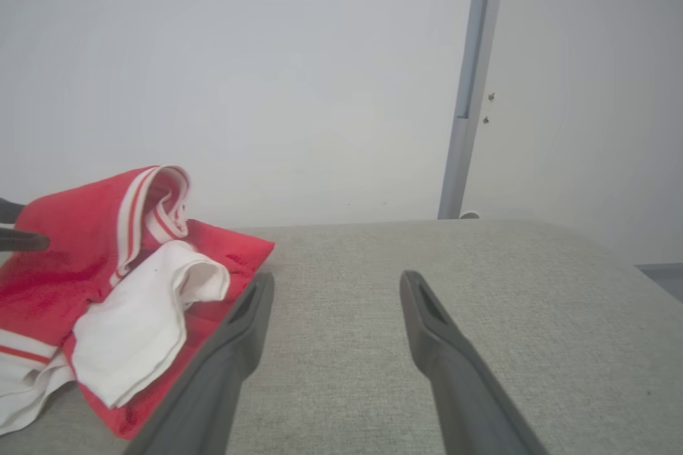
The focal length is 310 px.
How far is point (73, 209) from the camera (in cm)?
22.8
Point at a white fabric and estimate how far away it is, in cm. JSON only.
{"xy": [129, 330], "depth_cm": 19.4}
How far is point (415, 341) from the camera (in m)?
0.084
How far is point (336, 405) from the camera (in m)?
0.190
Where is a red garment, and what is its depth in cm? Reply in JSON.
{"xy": [107, 222], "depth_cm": 23.2}
